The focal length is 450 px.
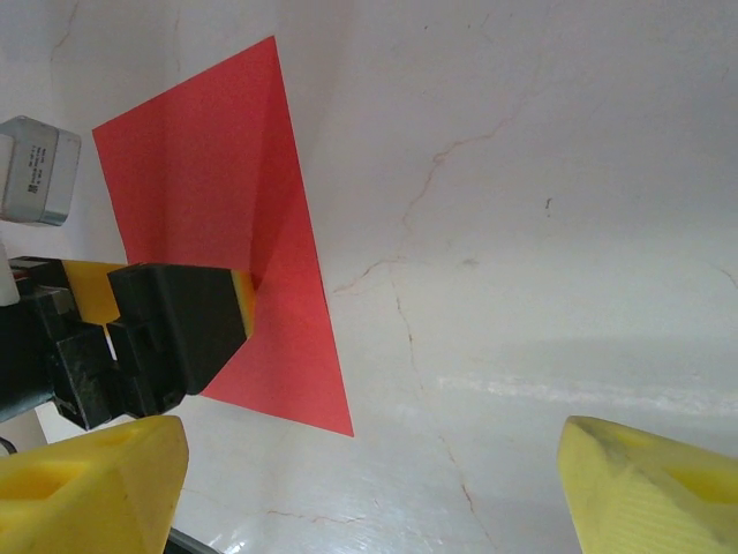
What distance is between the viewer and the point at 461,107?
0.16 m

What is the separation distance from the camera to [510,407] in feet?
0.58

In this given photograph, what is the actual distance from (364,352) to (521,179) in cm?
10.8

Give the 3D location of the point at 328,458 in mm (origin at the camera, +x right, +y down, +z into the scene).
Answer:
(-22, 102, 255)

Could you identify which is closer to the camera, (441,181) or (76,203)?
(441,181)

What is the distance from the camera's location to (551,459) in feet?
0.56

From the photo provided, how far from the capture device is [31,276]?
211 millimetres

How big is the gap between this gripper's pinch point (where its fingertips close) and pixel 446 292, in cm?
9.5

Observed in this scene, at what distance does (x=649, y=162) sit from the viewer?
0.418 feet

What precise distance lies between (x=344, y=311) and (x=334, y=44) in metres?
0.11

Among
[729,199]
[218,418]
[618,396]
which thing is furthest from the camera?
[218,418]

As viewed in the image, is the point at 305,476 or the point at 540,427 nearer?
the point at 540,427

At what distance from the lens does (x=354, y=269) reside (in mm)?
205

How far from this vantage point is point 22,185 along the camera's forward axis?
0.611ft

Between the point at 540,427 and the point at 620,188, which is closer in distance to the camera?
the point at 620,188

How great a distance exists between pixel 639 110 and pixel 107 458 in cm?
15.0

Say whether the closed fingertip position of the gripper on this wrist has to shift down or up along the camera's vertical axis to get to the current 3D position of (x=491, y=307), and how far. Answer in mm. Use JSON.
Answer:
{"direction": "up", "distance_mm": 22}

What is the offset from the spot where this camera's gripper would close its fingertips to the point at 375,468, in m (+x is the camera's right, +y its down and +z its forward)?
(0.003, 0.065, 0.139)

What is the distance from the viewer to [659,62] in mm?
120

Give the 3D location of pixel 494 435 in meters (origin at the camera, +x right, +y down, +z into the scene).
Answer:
(0.052, 0.064, 0.184)

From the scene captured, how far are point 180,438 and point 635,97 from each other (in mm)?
145

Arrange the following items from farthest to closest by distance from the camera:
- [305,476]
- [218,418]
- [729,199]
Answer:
[218,418]
[305,476]
[729,199]

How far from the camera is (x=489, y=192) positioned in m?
0.16

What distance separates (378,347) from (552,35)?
13.8 cm

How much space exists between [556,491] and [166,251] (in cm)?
26.2

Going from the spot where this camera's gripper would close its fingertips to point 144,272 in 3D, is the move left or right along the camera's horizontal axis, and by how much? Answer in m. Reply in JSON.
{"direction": "left", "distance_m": 0.092}

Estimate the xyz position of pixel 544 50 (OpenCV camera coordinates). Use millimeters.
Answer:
(54, -68, 136)
